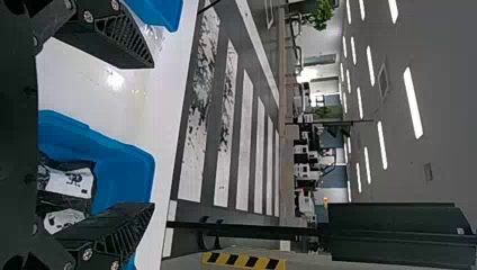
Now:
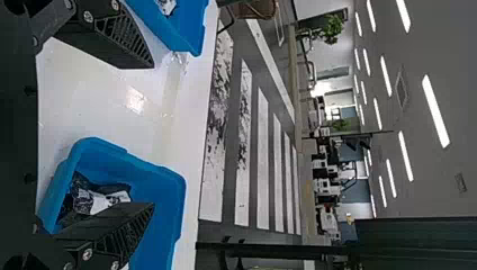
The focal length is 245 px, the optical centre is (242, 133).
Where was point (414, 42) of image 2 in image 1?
[402, 34]
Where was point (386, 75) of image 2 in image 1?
[371, 65]
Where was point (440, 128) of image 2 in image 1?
[415, 120]
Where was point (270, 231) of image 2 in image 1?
[248, 212]
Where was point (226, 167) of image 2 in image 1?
[207, 148]
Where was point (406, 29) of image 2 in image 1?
[393, 21]
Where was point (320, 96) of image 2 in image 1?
[305, 82]
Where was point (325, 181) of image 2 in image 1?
[305, 166]
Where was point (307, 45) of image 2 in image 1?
[296, 29]
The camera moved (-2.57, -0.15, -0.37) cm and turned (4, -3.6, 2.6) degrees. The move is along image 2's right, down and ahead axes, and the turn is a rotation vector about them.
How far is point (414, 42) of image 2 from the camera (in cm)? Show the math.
In image 1: (402, 34)
Lens distortion: small
Without the rotation = (402, 34) rotated by (-4, 3.6, -2.6) degrees = (416, 42)
Parallax in x = 416 - 414 = 2 px, too small to triangulate
Estimated depth ~ 461.3 cm
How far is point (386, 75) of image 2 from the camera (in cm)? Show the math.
In image 1: (371, 65)
Lens distortion: small
Without the rotation = (371, 65) rotated by (-4, 3.6, -2.6) degrees = (386, 75)
Parallax in x = 386 - 386 = 0 px, too small to triangulate
Estimated depth ~ 668.9 cm
